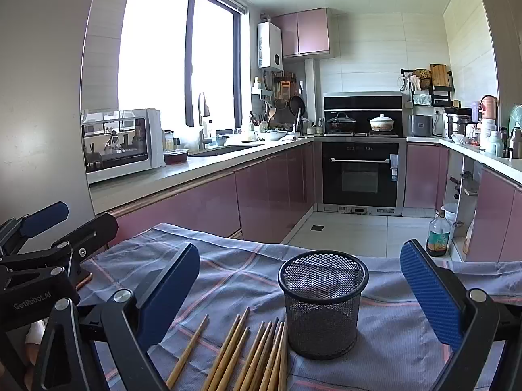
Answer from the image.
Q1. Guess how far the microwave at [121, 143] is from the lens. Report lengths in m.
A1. roughly 0.746 m

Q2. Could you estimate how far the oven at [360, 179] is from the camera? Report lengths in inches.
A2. roughly 95.1 in

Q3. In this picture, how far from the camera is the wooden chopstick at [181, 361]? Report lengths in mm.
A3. roughly 194 mm

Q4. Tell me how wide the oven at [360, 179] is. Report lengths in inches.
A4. roughly 33.0 in

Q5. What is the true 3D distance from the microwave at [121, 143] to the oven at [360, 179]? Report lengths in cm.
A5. roughly 211.1 cm

